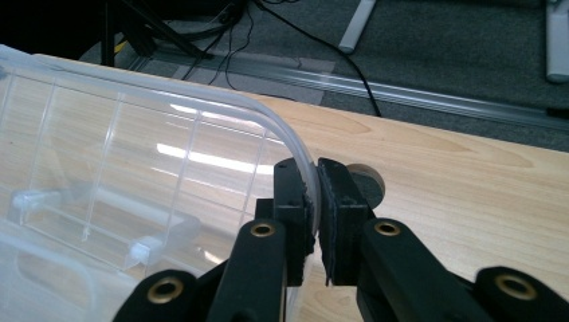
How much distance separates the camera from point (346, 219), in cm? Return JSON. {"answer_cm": 7.7}
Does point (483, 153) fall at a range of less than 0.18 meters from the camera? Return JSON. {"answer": false}
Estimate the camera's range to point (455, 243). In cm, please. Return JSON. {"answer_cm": 23.6}
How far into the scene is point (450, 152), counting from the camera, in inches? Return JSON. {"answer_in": 10.9}
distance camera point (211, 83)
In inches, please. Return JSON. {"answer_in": 51.8}
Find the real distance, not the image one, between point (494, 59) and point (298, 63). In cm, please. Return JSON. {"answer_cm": 77.6}
